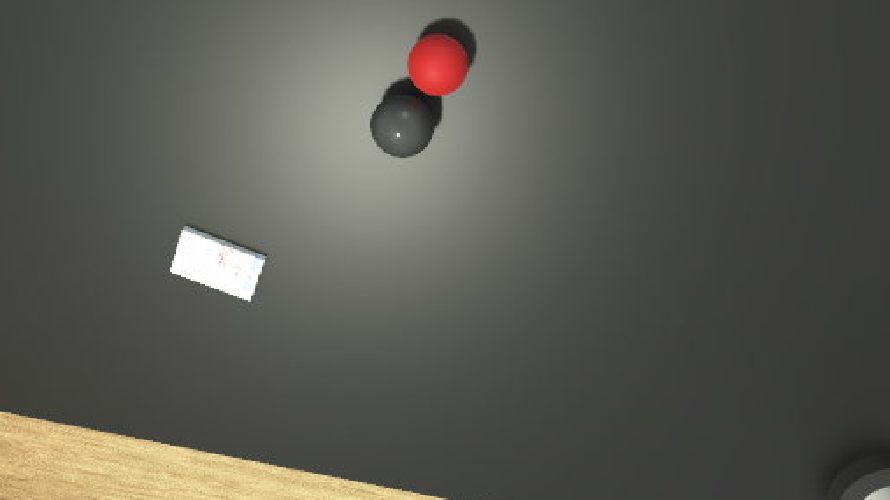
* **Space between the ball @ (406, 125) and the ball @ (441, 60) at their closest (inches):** 0.3
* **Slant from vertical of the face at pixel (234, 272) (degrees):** 90
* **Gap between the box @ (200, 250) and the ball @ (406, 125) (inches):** 5.4
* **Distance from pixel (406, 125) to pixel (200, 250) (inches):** 7.9
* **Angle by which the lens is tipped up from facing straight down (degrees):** 27
